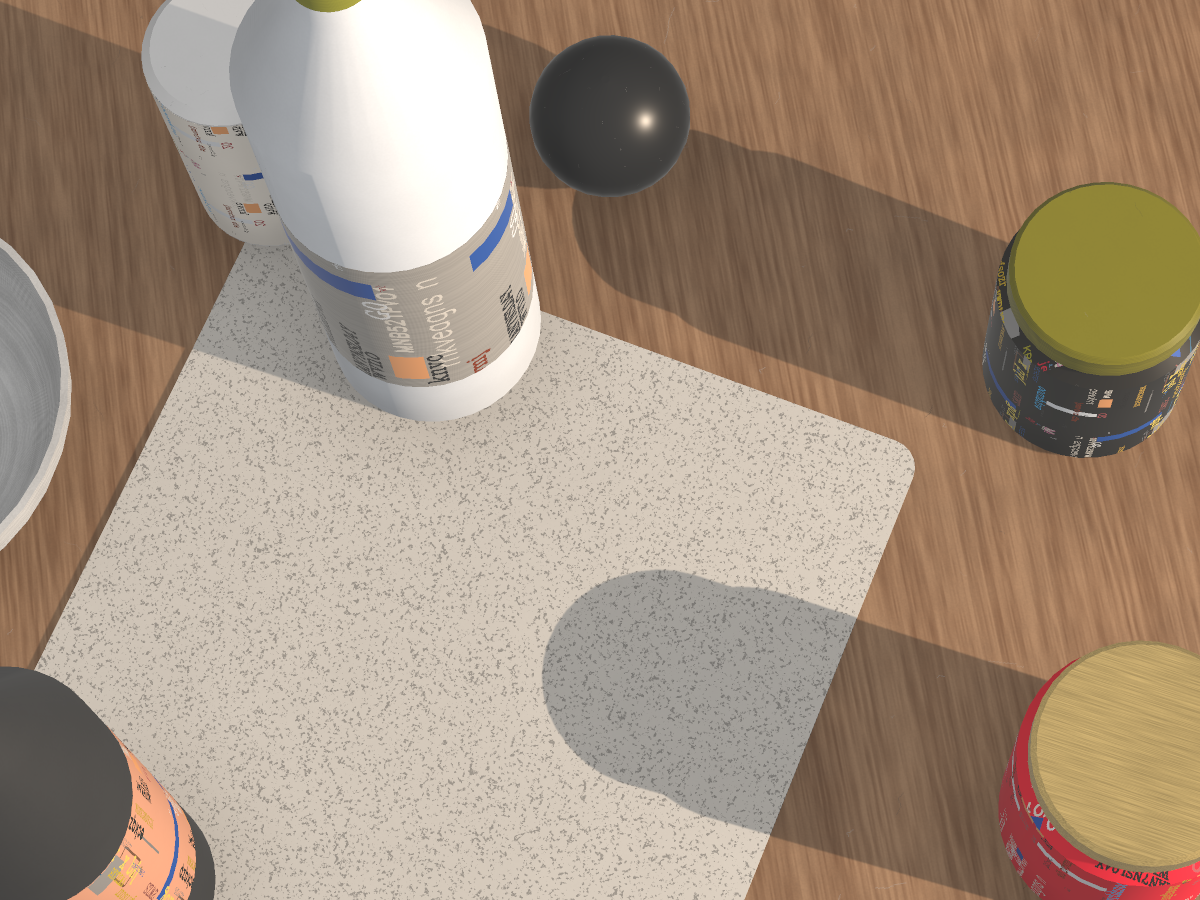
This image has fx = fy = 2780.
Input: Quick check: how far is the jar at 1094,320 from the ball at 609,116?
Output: That's roughly 21.6 cm.
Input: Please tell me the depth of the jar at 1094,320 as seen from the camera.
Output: Roughly 103.6 cm.
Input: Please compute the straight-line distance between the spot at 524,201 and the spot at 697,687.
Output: Around 22.5 cm.
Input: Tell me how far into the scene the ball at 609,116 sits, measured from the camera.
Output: Maybe 111.9 cm.
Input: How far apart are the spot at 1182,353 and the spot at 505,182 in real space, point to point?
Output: Looks like 26.4 cm.
